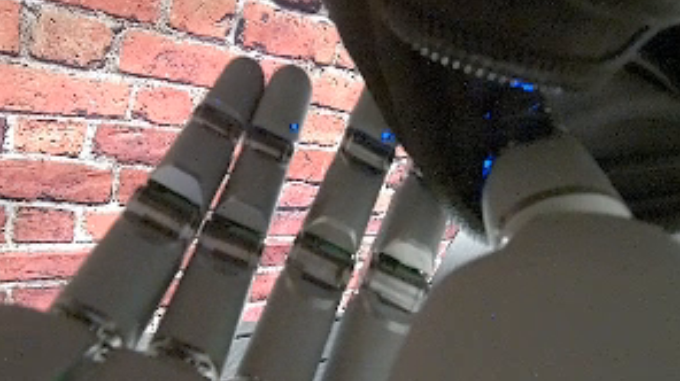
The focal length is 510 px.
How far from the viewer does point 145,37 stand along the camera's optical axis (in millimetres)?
690

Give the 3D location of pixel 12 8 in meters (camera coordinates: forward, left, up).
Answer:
(0.598, 0.380, 0.192)

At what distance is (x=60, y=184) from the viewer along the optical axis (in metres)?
0.73

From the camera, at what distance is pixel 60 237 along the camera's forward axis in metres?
0.77

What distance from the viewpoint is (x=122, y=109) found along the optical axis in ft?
2.39

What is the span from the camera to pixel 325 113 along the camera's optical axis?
922mm

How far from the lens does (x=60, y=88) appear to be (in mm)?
667

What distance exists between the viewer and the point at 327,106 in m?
0.92

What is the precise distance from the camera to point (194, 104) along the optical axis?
78.5 centimetres

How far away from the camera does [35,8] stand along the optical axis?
610 millimetres
